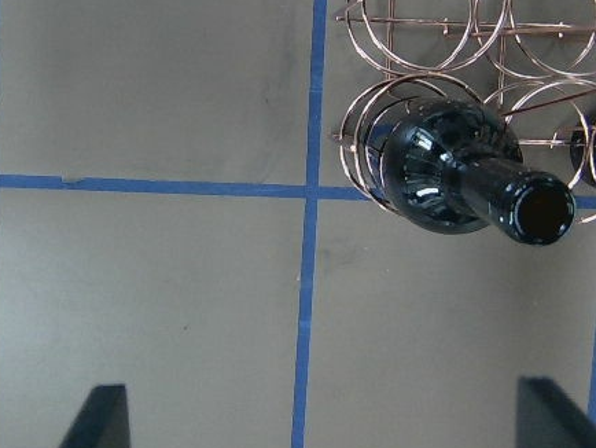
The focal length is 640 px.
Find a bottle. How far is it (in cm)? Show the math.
Pixel: (447, 165)
Endpoints: (463, 232), (479, 104)
Size in pixels = sqrt((479 - 463)^2 + (232 - 104)^2) = 129 px
True size: about 6.6 cm
Depth = focal length * true size / size in pixels = 640 * 6.6 / 129 = 32.7 cm
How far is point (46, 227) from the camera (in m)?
0.485
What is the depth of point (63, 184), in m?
0.483
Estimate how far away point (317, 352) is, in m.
0.502
